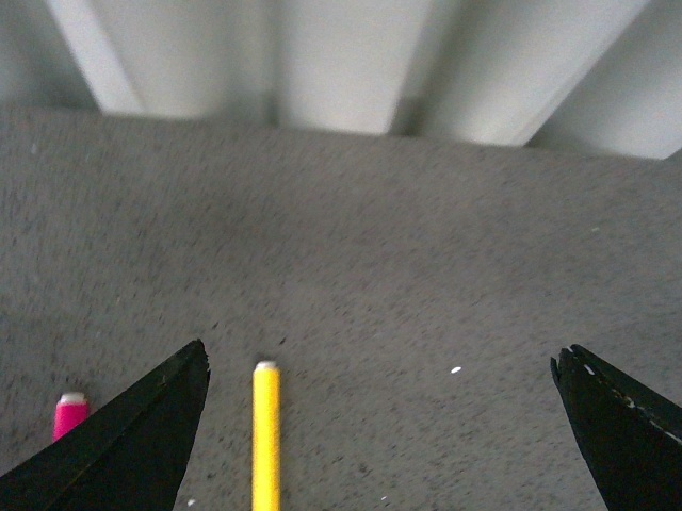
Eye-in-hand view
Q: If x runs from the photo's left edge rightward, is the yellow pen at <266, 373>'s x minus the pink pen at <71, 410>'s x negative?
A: no
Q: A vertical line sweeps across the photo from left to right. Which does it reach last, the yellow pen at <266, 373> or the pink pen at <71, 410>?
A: the yellow pen
